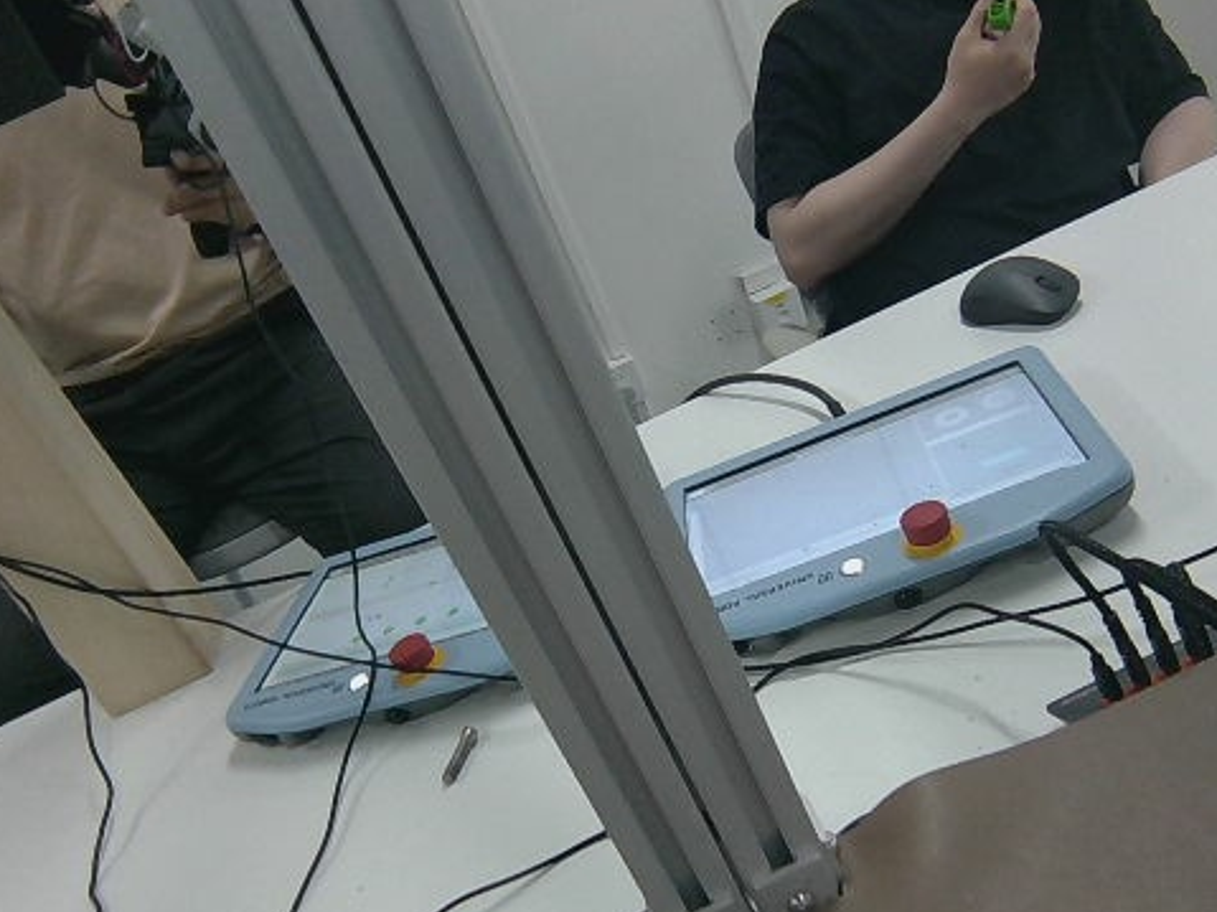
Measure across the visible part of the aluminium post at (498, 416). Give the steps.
Physical size ≈ 6.2 cm
Opposite edges: (403, 468), (606, 358)
Size in pixels = sqrt((606 - 403)^2 + (468 - 358)^2) = 231 px
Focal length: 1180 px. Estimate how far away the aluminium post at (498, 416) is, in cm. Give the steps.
Depth = focal length * physical size / size in pixels = 1180 * 6.2 / 231 = 31.7 cm
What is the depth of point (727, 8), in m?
2.142
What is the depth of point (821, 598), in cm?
70.3
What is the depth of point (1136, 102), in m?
1.443
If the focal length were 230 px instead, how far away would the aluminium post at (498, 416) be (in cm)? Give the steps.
Depth = focal length * physical size / size in pixels = 230 * 6.2 / 231 = 6.2 cm
